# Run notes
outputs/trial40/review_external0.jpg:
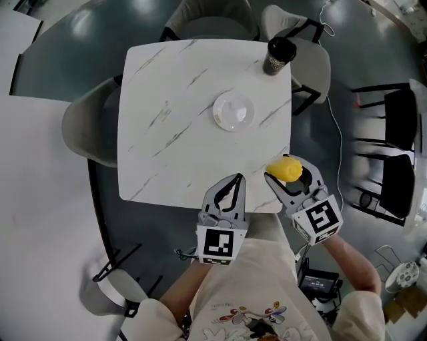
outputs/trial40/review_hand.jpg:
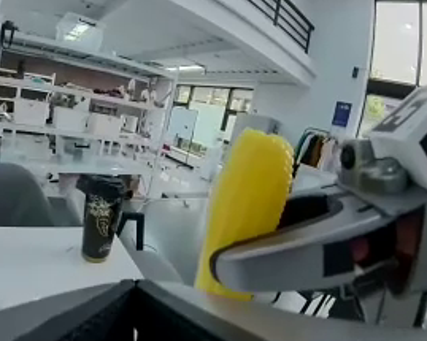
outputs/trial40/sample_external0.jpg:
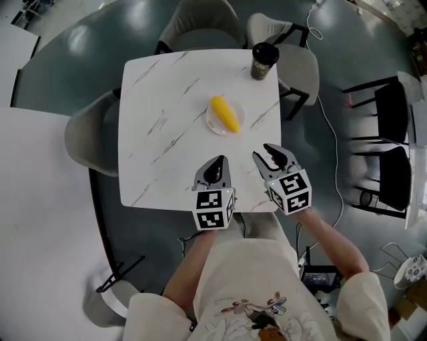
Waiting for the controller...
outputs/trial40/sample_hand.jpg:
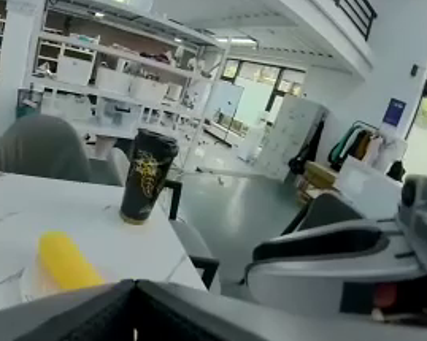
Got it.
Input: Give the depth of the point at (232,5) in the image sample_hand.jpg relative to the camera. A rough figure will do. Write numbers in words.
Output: Three hundred sixty centimetres.
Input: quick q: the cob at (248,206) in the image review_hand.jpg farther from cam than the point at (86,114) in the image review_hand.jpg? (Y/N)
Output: N.
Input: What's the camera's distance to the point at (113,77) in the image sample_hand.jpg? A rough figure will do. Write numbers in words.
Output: Two hundred eight centimetres.
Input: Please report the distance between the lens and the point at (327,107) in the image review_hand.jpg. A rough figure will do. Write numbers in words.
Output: Four hundred fifty-three centimetres.
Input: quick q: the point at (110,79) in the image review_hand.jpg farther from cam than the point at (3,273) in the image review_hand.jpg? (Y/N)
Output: Y.
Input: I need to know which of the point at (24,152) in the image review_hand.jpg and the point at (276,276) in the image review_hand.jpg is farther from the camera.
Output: The point at (24,152) in the image review_hand.jpg.
